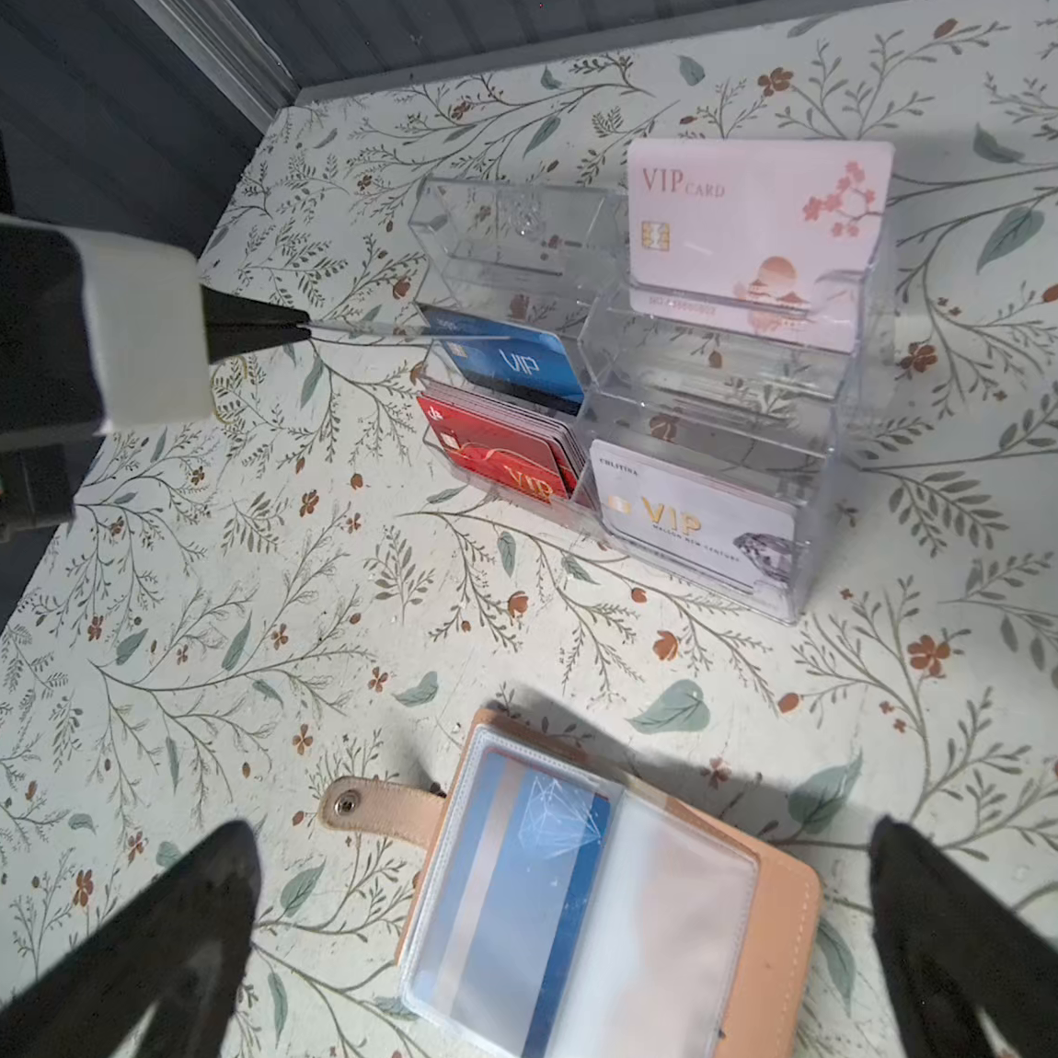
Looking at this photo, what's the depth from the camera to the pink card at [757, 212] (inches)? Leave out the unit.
7.7
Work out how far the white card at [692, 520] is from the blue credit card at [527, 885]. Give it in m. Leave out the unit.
0.144
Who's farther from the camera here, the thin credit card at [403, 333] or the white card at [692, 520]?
thin credit card
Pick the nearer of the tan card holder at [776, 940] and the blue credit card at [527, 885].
tan card holder
